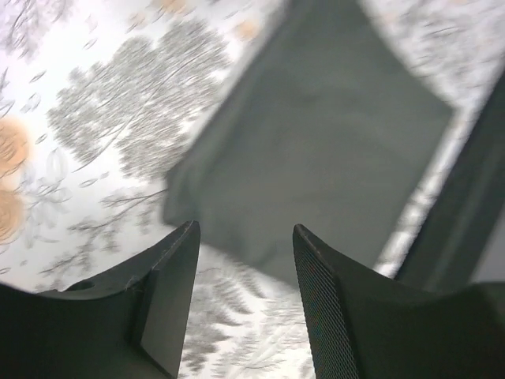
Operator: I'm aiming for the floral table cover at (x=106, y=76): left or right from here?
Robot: Left.
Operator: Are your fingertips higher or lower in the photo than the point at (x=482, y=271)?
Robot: Higher.
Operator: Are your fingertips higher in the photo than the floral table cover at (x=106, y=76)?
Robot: No.
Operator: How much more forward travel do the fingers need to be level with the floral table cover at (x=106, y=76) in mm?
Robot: Approx. 100 millimeters.
